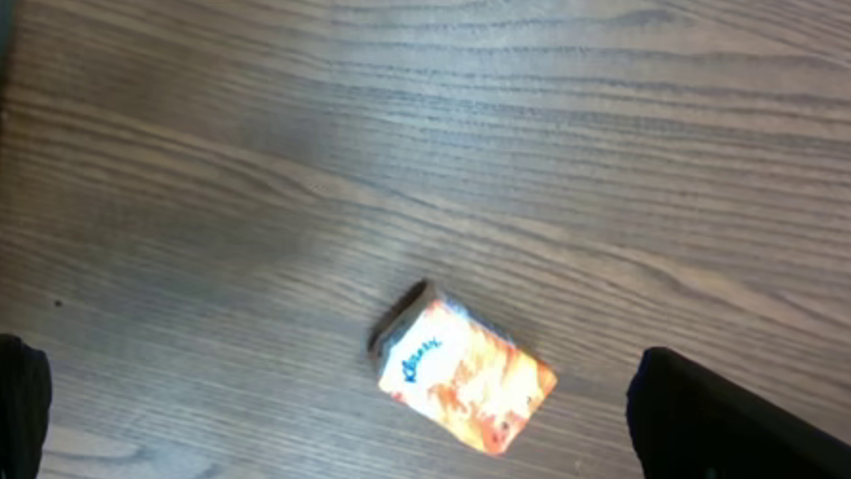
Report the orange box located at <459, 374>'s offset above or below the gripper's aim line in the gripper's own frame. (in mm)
down by 150 mm
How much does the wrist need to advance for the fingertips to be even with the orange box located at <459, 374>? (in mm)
around 148 mm
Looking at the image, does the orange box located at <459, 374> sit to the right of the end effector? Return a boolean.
true
